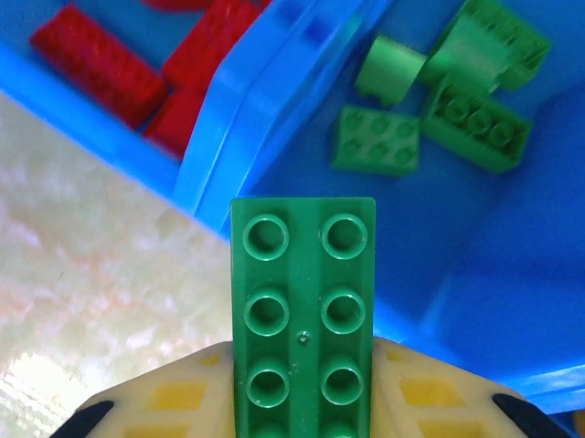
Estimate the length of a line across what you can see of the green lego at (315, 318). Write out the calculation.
Physical span ~ 3.1 cm
Edge pixels: (233, 318), (372, 318)
Span in pixels = 372 - 233 = 139 px
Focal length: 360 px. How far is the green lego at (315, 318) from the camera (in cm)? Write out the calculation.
Depth = focal length * physical span / span in pixels = 360 * 3.1 / 139 = 8.0 cm
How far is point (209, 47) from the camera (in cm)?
19.7
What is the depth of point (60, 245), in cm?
19.2
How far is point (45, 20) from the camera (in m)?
0.20
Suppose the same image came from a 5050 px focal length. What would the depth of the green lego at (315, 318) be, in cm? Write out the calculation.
Depth = focal length * physical span / span in pixels = 5050 * 3.1 / 139 = 112.6 cm
